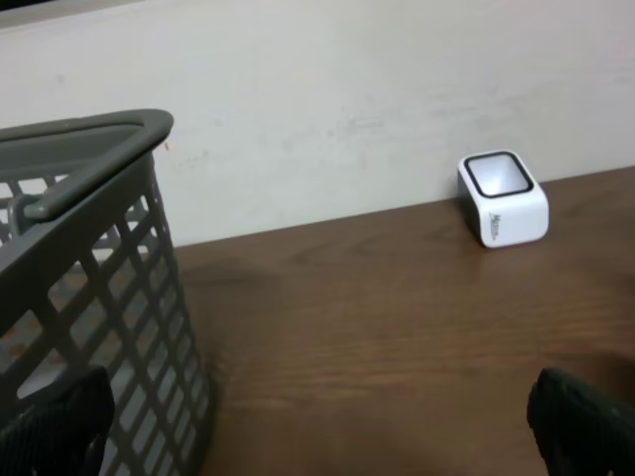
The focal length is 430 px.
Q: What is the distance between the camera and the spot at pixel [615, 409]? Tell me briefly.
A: Estimated at 7.3 cm.
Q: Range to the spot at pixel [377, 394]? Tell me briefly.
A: I'd say 39.9 cm.
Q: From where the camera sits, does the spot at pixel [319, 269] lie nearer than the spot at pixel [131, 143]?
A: No
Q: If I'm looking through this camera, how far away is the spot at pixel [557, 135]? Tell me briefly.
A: Roughly 65.2 cm from the viewpoint.
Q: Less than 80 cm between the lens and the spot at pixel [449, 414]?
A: Yes
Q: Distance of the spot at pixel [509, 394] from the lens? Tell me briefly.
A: Close to 37.5 cm.
